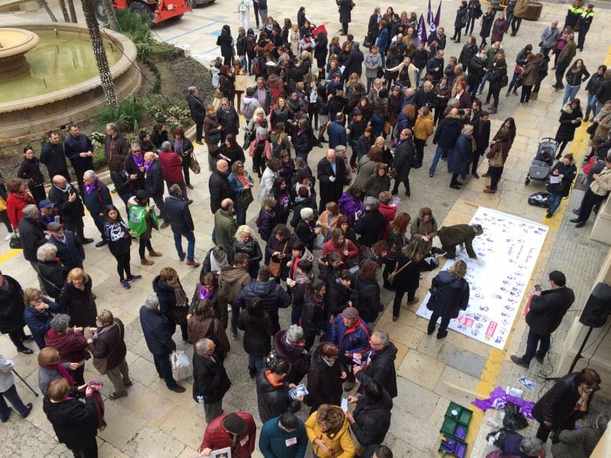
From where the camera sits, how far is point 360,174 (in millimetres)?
9734

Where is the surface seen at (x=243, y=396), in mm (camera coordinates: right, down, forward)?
(-845, 2278, 7047)

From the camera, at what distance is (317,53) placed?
16.7 meters

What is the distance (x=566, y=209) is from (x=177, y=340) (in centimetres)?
846

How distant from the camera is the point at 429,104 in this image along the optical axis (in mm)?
12586

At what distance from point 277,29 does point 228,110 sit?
6.81 meters

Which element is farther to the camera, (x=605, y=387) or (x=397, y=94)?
(x=397, y=94)

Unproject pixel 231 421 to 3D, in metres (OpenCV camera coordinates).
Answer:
(-0.70, 1.81, 4.87)

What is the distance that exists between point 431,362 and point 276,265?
8.84ft

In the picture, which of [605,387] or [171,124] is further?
[171,124]

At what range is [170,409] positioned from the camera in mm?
6922

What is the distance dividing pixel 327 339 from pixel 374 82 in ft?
23.8

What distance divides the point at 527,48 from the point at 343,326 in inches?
480

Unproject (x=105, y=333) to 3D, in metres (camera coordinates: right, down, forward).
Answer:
(-2.38, 1.24, 6.18)

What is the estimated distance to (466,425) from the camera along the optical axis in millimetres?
6664

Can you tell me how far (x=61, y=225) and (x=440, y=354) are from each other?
5.98 metres

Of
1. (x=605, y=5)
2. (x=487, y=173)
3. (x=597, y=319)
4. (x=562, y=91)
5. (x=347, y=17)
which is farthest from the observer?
(x=605, y=5)

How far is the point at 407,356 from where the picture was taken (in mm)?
7734

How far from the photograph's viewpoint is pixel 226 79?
13.5 meters

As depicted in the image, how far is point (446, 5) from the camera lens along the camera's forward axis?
24.4 meters

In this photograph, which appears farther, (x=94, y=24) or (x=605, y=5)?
(x=605, y=5)

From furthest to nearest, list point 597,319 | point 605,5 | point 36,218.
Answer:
1. point 605,5
2. point 36,218
3. point 597,319

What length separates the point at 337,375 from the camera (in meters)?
5.93
